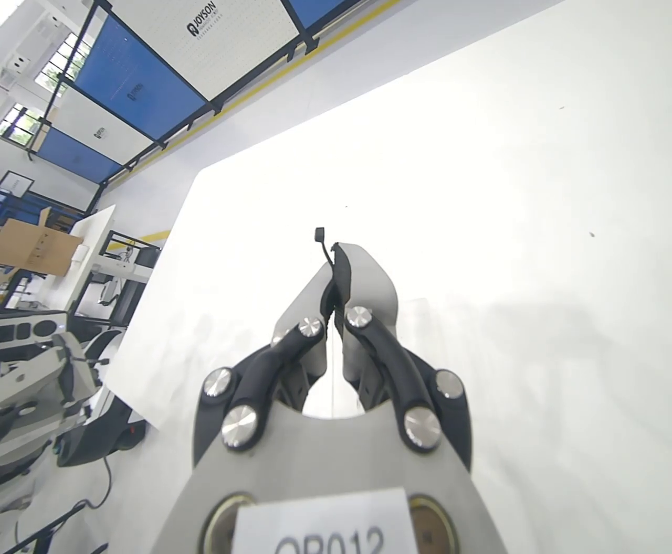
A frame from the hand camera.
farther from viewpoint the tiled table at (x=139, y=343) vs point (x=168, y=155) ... Not in the image
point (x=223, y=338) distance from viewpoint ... 0.4 meters
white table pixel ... (x=473, y=210)
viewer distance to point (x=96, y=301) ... 2.1 meters
